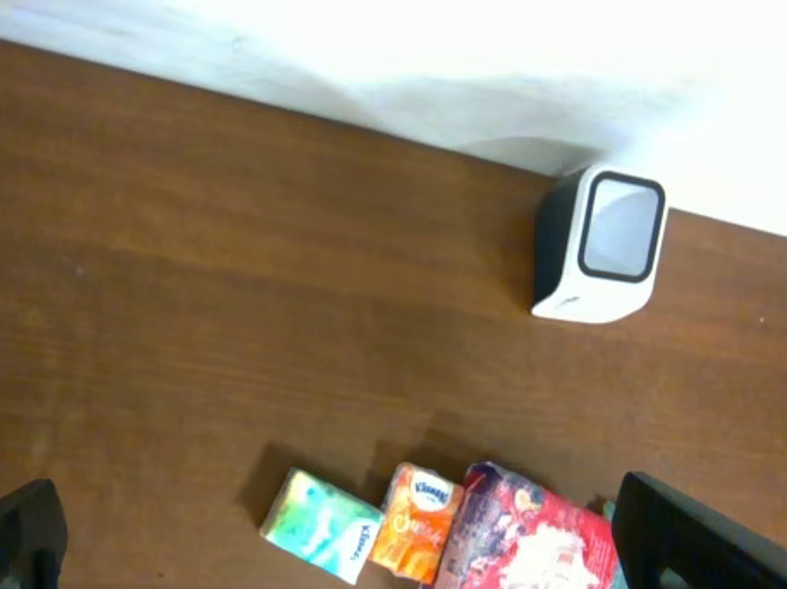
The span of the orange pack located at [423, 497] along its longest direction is 8 cm.
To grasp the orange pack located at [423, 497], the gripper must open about 5 cm.
